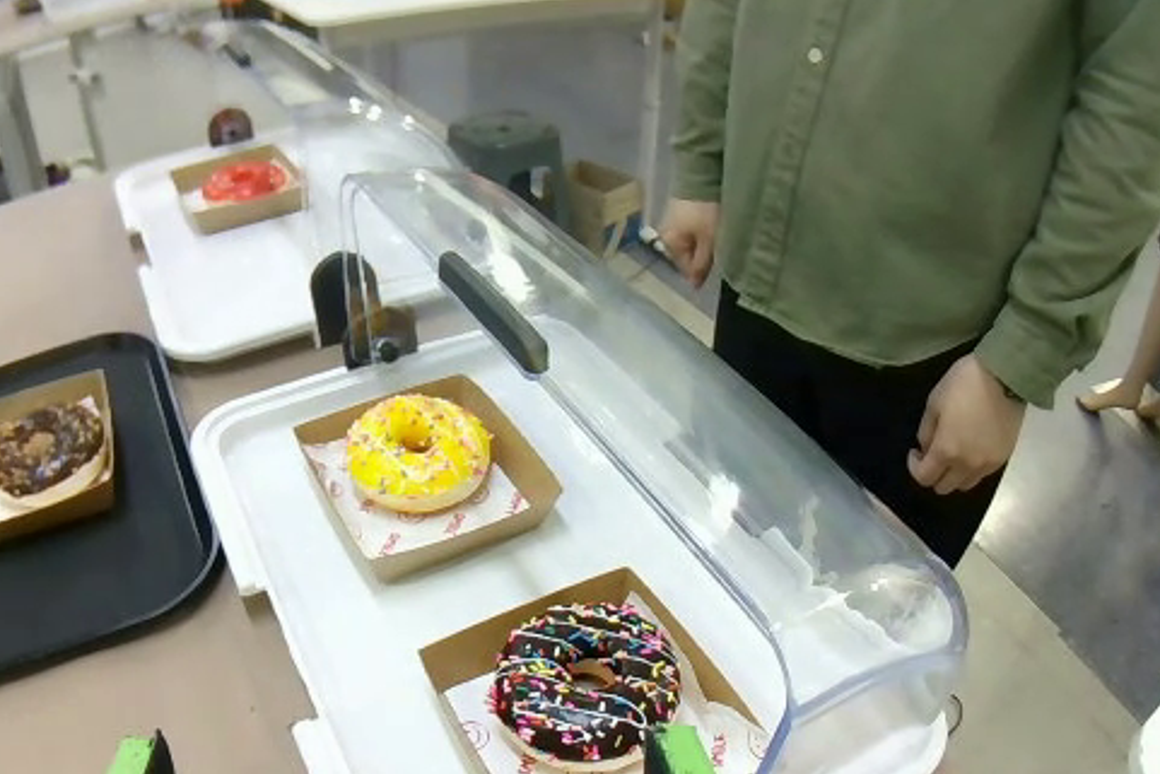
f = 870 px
Q: Teleop here, how wide is the chocolate donut located at x=567, y=722 so I can set the jaws?
A: 9.2 centimetres
Q: Does the yellow donut located at x=418, y=449 fit in 3.7 centimetres of space side to side? (yes/no)
A: no
Q: Between the yellow donut located at x=418, y=449 and the chocolate donut located at x=567, y=722, what's closest to the camera?
A: the chocolate donut
Q: What's the straight distance from the chocolate donut located at x=567, y=722 over to the yellow donut located at x=418, y=449?
A: 22.8 centimetres
